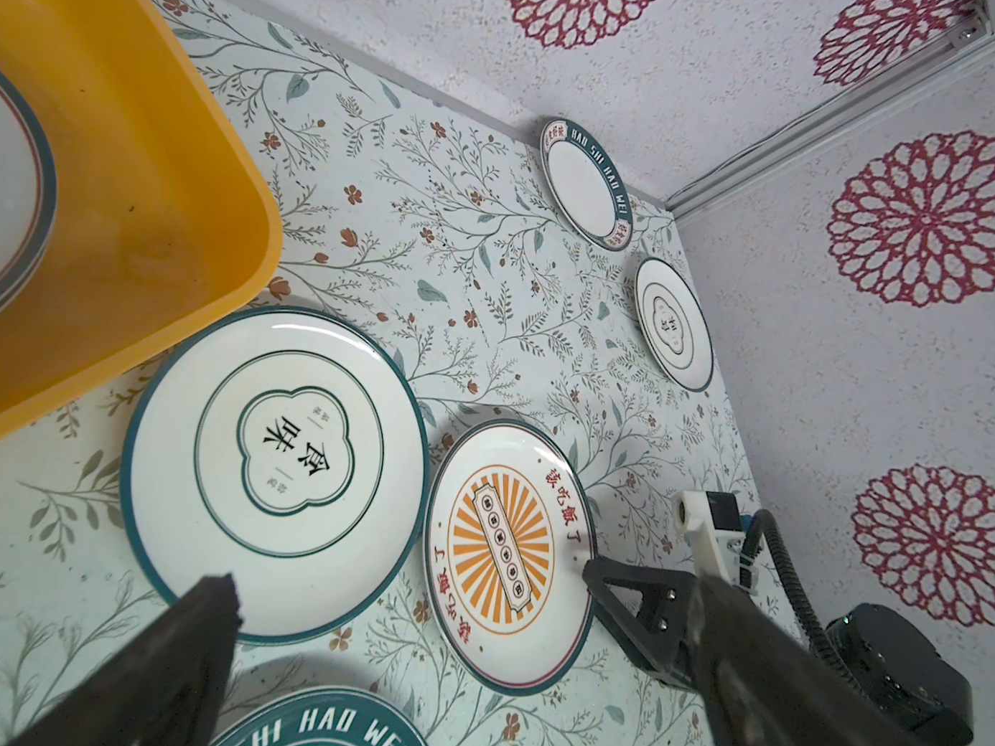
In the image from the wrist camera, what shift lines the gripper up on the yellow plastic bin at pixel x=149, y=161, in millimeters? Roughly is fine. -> left by 187 mm; up by 41 mm
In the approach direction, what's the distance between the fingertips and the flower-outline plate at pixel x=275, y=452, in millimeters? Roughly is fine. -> 170 mm
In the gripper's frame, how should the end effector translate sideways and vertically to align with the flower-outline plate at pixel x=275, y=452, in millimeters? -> left by 110 mm; down by 107 mm
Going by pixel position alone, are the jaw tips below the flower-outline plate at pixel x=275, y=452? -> yes
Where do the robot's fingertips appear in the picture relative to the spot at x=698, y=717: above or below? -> above
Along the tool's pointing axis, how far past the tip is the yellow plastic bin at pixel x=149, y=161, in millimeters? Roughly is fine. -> 249 mm
